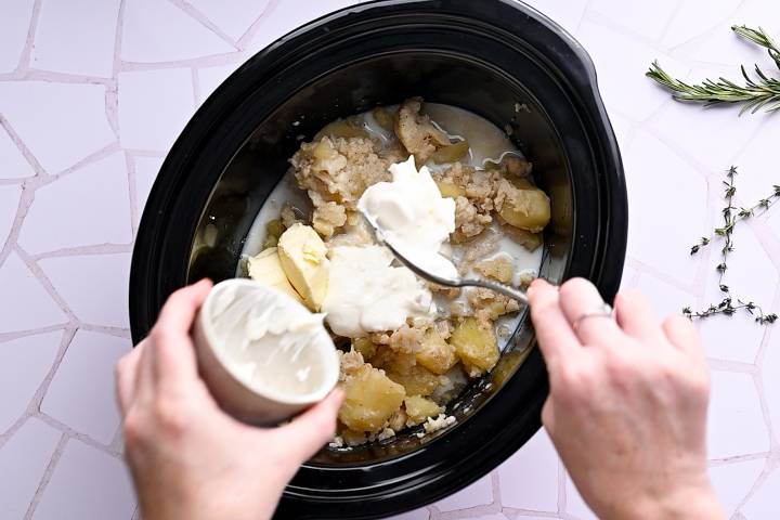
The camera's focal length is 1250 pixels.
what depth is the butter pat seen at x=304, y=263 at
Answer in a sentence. The depth is 81.8 centimeters.
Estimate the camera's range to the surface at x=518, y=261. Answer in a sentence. It's 85.4 centimeters away.
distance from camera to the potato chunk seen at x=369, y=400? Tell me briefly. Depth: 80.7 centimeters.
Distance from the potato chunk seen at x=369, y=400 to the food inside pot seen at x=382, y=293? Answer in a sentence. It's about 7.0 centimeters.
